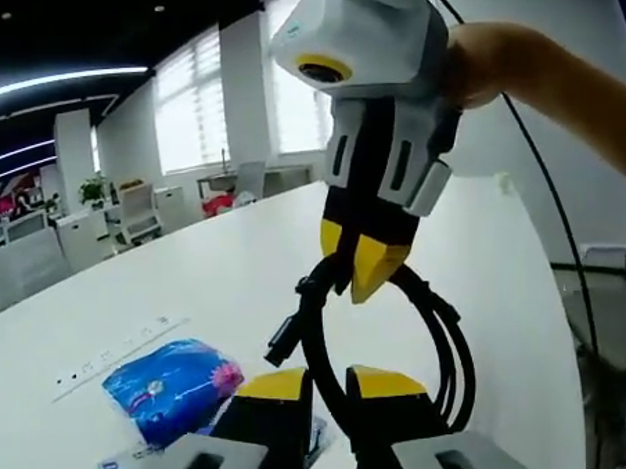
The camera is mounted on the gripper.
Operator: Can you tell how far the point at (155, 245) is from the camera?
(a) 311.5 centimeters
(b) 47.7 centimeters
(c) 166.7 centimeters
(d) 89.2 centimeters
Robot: d
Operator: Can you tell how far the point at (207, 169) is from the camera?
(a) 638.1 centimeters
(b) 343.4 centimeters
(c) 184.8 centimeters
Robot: b
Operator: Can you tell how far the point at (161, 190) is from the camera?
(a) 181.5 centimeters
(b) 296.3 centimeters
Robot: b
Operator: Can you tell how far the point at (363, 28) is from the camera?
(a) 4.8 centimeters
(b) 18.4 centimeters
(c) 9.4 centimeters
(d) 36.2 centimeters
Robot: c
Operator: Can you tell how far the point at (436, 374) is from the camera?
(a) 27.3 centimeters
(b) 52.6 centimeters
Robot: a
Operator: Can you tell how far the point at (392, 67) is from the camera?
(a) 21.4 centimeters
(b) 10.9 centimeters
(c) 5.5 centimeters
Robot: b
